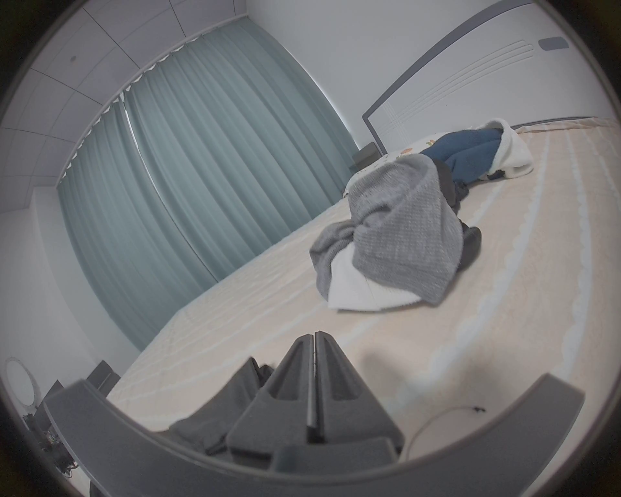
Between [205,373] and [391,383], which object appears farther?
[205,373]

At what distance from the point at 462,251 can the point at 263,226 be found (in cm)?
132.7

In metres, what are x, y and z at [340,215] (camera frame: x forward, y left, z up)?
(0.639, -0.117, 0.128)

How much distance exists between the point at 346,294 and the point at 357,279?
0.066 feet

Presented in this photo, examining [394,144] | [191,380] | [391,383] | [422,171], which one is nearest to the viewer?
[391,383]

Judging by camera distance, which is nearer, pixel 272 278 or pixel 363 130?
pixel 272 278

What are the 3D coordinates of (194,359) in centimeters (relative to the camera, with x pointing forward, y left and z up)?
(25.4, 23.1, -22.1)

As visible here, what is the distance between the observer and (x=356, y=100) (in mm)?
942

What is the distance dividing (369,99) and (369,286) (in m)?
1.282

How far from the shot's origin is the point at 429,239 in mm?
111

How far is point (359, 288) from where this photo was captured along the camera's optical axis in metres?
0.158

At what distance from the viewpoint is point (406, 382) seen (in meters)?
0.083

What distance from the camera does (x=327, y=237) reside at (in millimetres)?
266

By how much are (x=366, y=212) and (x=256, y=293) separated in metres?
0.340

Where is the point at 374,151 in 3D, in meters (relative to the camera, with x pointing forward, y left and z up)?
(1.105, -0.483, 0.735)

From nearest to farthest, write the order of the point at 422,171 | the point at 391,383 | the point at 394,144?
the point at 391,383, the point at 422,171, the point at 394,144

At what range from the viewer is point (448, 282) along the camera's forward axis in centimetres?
10.6

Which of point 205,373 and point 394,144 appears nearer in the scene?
point 205,373

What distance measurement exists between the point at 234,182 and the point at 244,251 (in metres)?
0.567

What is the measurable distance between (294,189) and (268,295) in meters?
1.129

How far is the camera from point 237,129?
1.126 meters

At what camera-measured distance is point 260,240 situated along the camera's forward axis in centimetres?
134.4

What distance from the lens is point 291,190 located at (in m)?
1.314
